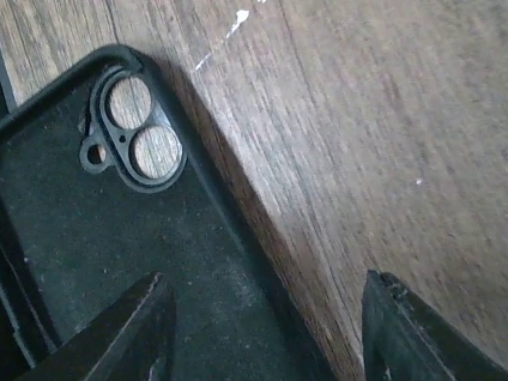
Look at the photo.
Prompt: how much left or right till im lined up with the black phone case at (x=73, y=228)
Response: It comes to 6.0 centimetres left.

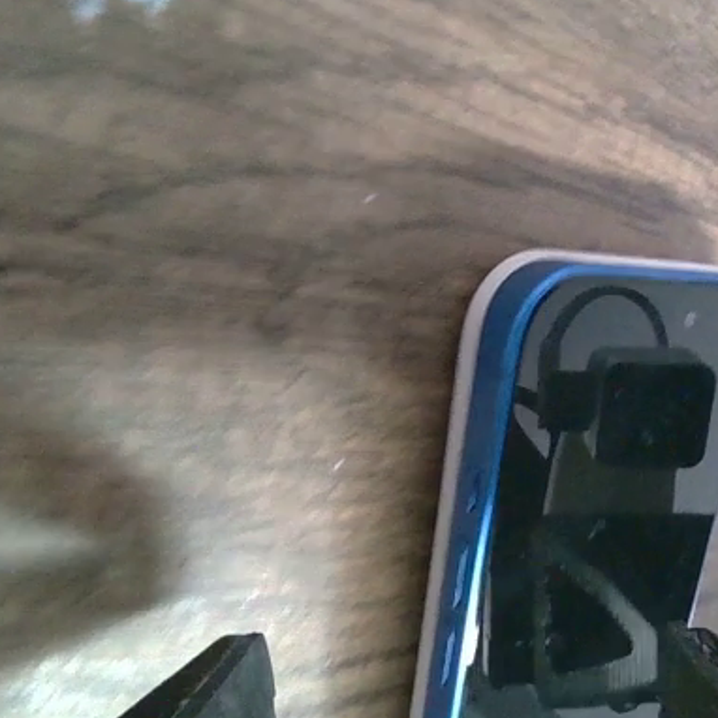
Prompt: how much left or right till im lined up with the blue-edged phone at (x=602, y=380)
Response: It comes to 2.2 centimetres right.

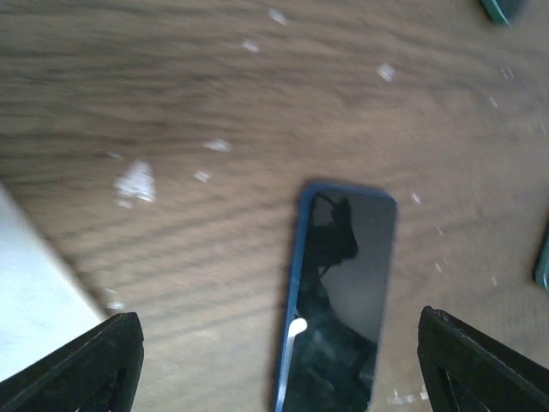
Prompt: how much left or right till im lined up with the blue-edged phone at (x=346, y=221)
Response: It comes to 3.9 centimetres right.

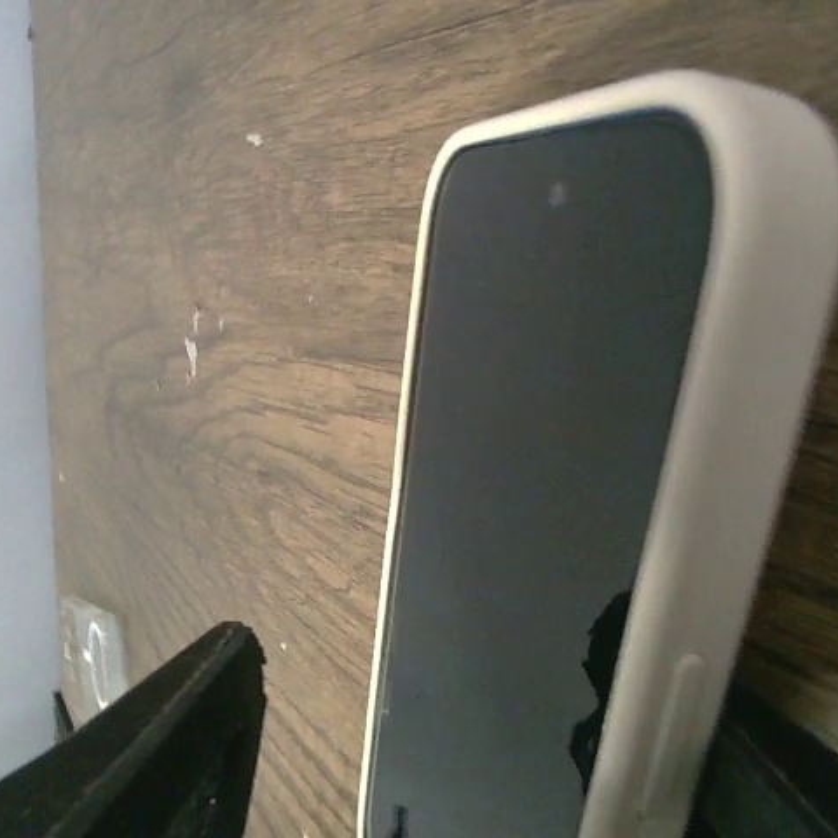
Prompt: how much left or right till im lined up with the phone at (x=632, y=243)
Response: It comes to 2.0 centimetres right.

